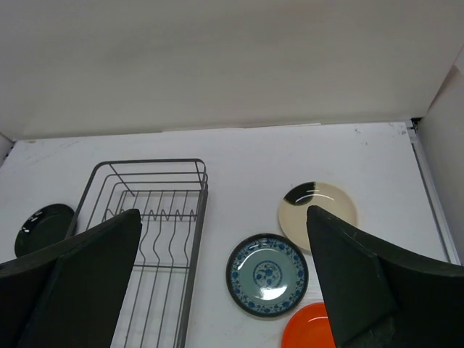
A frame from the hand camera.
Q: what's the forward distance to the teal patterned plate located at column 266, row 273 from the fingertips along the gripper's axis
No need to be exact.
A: Approximately 12 cm
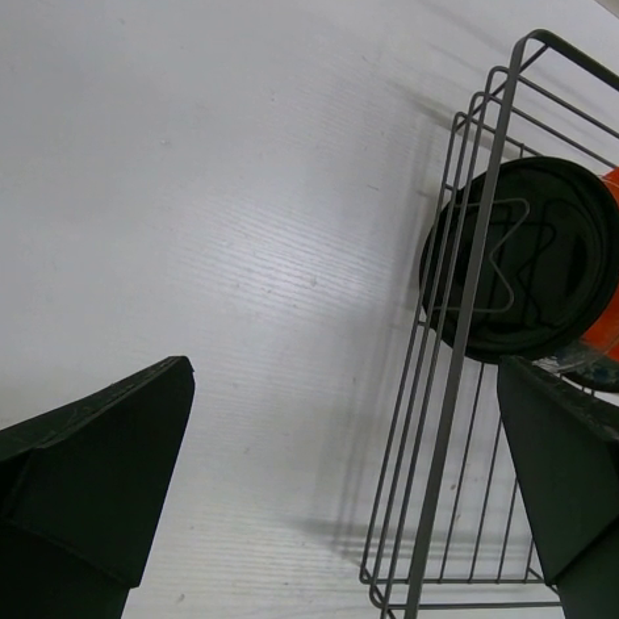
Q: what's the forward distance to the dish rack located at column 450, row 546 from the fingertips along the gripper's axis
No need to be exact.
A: Approximately 3 cm
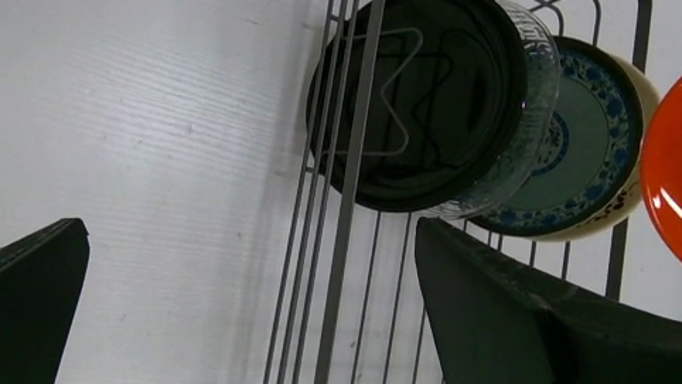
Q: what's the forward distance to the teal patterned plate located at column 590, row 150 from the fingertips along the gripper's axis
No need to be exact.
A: Approximately 17 cm
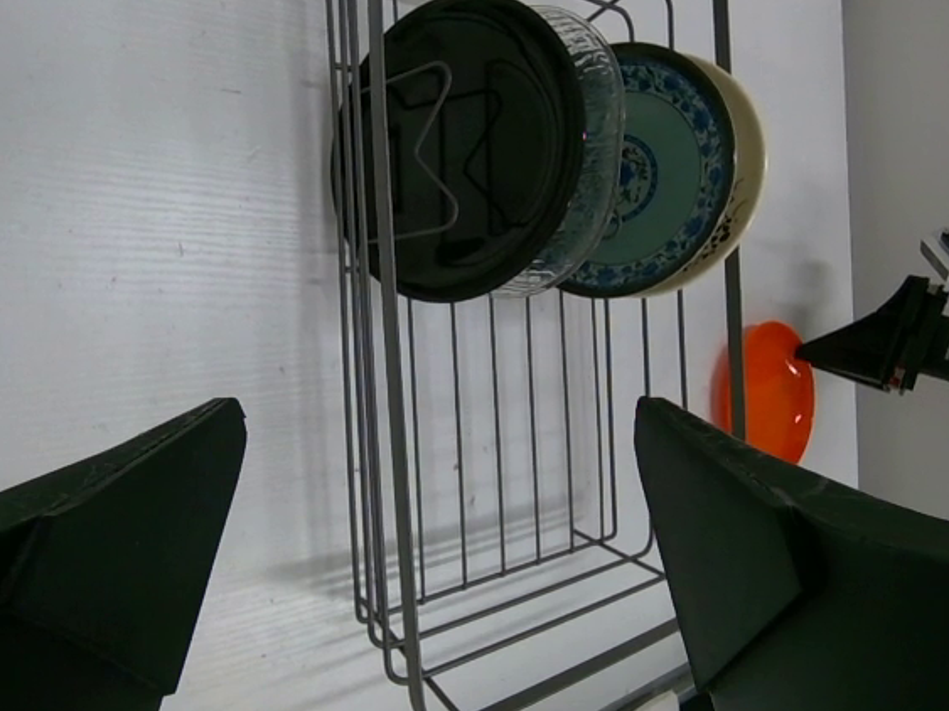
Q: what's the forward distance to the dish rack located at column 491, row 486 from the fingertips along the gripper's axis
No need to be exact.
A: Approximately 12 cm
